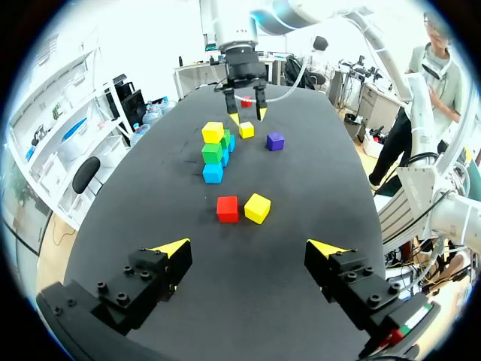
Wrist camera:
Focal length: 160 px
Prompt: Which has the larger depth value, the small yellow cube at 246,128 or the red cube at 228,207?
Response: The small yellow cube

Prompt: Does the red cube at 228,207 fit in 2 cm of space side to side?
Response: No

